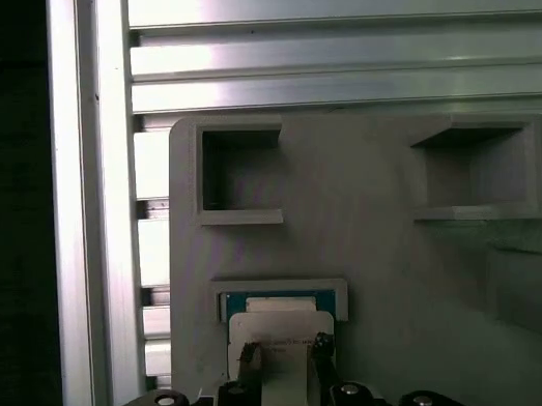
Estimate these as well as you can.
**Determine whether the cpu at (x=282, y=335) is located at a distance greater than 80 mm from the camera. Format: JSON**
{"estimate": true}

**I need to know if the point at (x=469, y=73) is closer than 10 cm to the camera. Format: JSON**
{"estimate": false}

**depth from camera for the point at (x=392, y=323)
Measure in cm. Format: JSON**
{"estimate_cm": 18.4}

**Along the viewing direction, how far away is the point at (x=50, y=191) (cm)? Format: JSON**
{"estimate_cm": 100.0}

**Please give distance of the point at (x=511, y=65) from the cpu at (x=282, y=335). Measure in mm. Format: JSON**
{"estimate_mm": 165}

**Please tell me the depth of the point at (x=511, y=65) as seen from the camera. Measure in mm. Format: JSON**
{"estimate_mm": 197}

